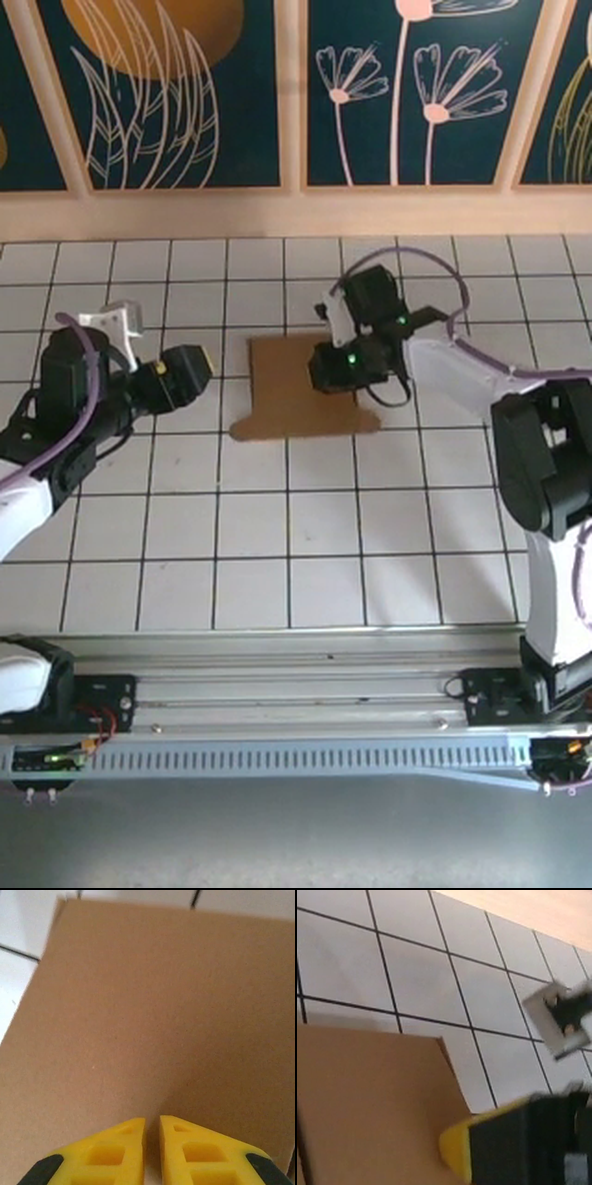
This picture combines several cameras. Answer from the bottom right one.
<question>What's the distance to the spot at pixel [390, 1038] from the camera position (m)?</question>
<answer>0.36</answer>
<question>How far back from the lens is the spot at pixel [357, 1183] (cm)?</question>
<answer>27</answer>
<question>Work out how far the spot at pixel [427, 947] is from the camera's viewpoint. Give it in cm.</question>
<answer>56</answer>
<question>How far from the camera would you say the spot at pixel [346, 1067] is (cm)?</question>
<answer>32</answer>
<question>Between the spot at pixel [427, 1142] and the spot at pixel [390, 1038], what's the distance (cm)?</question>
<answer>8</answer>
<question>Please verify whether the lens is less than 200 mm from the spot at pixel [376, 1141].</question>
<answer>No.</answer>
